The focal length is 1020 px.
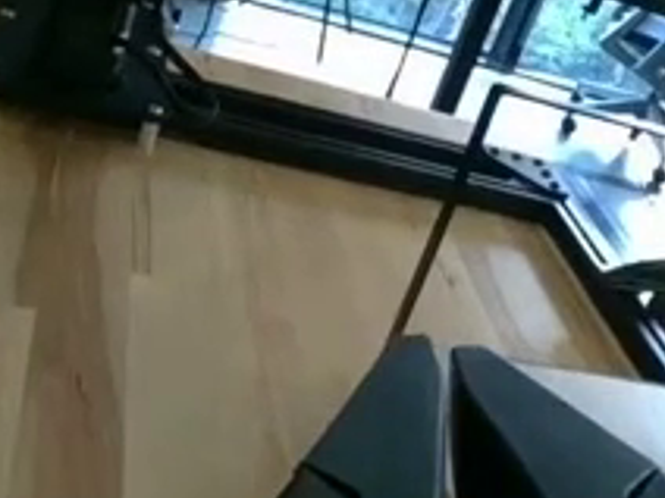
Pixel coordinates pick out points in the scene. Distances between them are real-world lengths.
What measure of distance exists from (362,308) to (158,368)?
5.80 inches

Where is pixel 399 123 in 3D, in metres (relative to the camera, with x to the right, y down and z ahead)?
(0.057, -0.104, 0.836)

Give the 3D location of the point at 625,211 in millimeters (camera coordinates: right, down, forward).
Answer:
(989, -128, 3383)

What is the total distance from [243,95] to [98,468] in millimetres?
396

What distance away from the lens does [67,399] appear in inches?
17.62

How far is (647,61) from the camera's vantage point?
3.649 metres

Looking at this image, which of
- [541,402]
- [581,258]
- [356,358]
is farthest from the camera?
[581,258]

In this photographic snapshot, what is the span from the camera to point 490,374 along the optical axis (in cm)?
9.4

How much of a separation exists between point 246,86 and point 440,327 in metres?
0.312

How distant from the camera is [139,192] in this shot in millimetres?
624

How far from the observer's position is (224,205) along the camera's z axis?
0.647 m

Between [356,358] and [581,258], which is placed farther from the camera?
[581,258]

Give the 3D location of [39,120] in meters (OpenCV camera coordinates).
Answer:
(-0.188, -0.083, 0.660)

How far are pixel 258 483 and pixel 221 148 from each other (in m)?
0.324

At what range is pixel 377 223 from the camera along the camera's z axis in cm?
69.8

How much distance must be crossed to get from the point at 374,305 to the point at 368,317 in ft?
0.050

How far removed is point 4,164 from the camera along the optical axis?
599 millimetres

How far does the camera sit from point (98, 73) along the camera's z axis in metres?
0.676

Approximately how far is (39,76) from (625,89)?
3376 millimetres

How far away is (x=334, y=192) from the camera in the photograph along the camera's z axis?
71.4 cm

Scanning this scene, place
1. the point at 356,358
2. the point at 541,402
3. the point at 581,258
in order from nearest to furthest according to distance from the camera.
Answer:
the point at 541,402 < the point at 356,358 < the point at 581,258

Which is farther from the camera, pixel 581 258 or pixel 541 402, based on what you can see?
pixel 581 258
